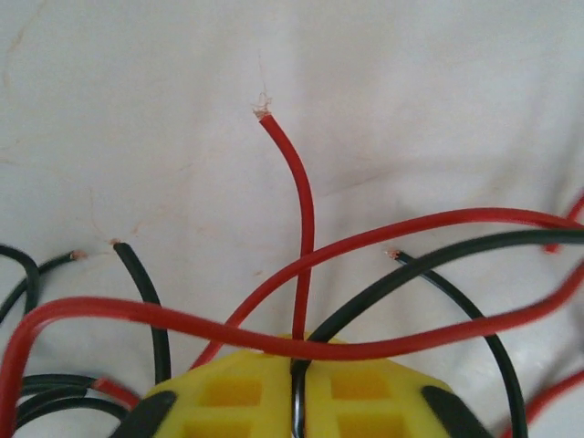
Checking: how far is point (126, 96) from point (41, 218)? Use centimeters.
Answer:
About 5 cm.
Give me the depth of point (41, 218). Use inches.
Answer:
About 5 in.
